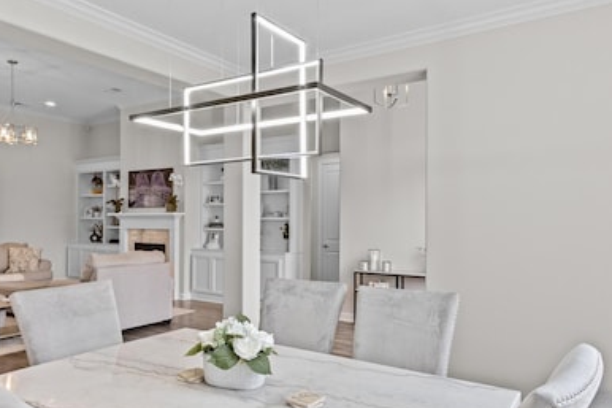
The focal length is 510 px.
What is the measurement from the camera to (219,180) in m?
8.00

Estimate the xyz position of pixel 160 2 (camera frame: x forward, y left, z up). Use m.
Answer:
(3.04, 0.85, 1.17)

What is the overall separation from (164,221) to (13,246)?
202cm

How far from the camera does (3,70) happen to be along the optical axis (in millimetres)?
5630

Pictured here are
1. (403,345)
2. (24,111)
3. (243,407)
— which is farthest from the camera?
(24,111)

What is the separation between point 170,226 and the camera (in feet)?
25.1

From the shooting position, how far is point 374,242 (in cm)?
583

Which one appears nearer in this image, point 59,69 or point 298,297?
point 298,297

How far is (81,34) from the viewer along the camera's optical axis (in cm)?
307

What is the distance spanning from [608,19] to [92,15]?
9.63 ft

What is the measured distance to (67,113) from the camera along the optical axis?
7.88 m

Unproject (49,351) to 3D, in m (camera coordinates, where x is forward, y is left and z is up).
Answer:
(2.17, 1.11, -0.64)

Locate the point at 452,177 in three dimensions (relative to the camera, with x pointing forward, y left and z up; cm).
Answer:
(331, -94, 17)

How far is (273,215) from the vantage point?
762 centimetres

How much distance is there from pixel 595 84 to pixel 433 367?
1.87 meters

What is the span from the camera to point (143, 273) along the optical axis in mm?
5648

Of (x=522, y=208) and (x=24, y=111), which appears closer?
(x=522, y=208)

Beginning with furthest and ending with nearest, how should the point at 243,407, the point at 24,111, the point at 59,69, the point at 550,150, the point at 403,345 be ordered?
the point at 24,111, the point at 59,69, the point at 550,150, the point at 403,345, the point at 243,407

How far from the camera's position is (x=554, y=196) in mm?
2960

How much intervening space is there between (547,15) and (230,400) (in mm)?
2766

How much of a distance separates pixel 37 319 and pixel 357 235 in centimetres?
418

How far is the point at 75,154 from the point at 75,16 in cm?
606

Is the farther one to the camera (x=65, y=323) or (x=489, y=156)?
(x=489, y=156)
